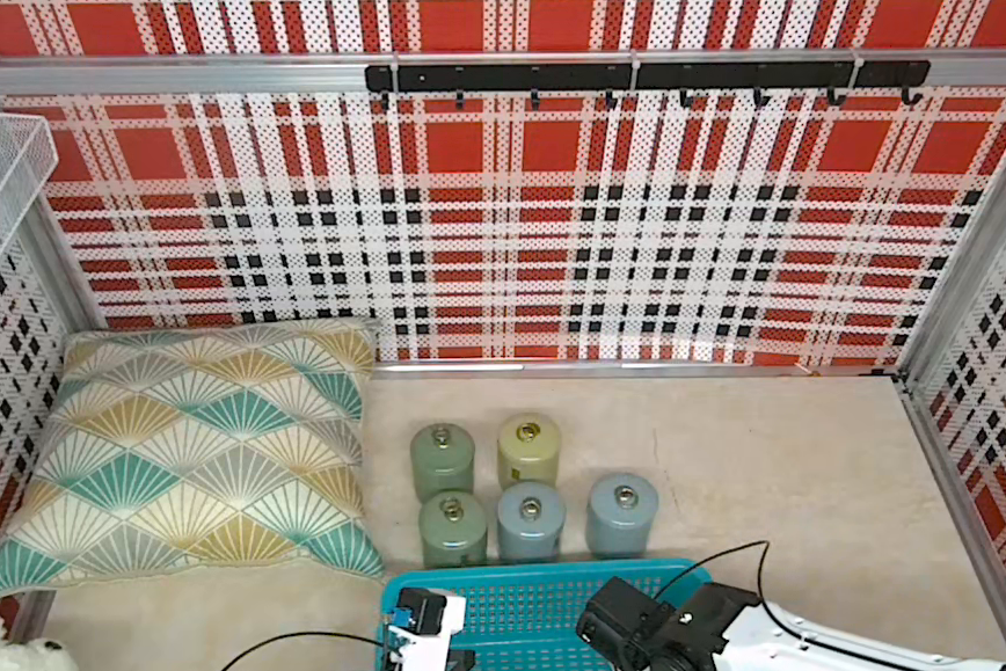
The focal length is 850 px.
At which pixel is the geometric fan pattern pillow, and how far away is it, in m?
(223, 447), 0.936 m
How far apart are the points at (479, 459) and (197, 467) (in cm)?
33.6
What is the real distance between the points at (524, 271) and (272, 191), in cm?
34.9
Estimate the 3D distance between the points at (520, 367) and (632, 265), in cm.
22.9
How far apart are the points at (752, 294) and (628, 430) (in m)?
0.267
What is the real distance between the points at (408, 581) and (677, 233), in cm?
58.6
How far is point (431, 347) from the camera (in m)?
1.279
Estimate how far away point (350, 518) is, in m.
0.939
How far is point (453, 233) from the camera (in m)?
1.124
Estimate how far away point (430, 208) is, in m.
1.091
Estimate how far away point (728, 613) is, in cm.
62.1
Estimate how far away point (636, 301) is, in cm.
122.4
